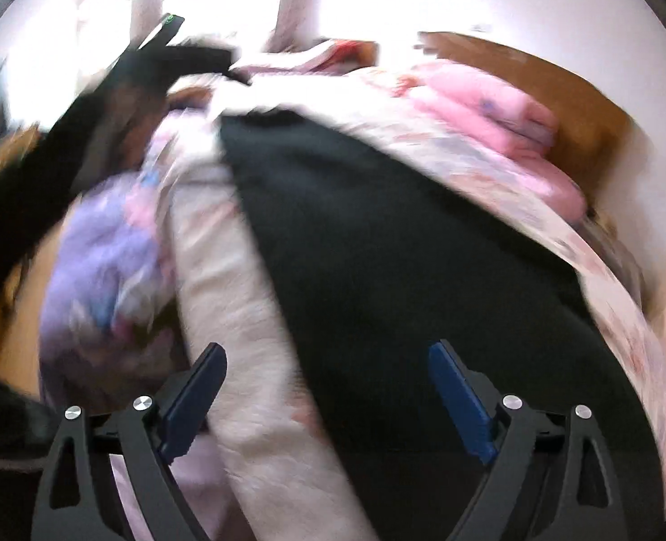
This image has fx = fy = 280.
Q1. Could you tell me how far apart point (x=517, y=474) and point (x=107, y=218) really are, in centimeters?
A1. about 60.1 cm

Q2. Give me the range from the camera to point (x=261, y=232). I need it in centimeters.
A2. about 24.4 cm

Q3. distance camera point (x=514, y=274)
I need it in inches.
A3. about 9.1 in

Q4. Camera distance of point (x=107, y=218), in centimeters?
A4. about 38.9 cm

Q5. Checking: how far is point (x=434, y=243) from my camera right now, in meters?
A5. about 0.252 m

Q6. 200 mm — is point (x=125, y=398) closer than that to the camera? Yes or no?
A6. no

